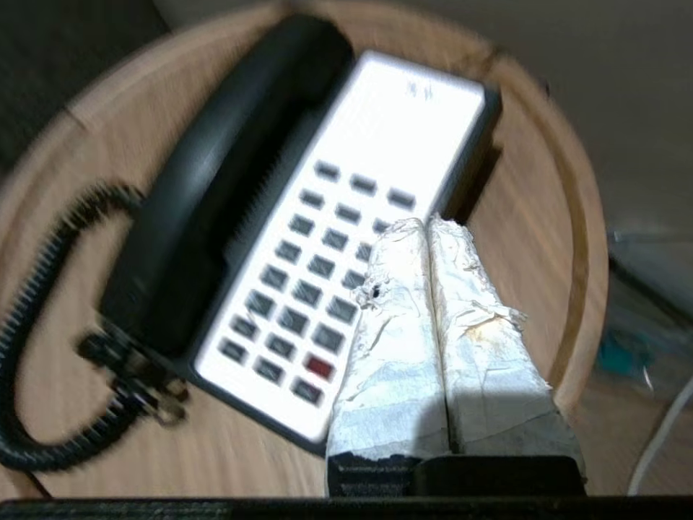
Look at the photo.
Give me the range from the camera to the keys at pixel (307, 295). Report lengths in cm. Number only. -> 23.1
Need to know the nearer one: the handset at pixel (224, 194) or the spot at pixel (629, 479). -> handset at pixel (224, 194)
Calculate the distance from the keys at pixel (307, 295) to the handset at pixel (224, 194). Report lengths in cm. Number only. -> 6.4
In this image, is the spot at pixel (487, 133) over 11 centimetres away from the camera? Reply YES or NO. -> YES.
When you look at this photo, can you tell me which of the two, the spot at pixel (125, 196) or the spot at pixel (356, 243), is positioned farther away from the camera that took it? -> spot at pixel (125, 196)
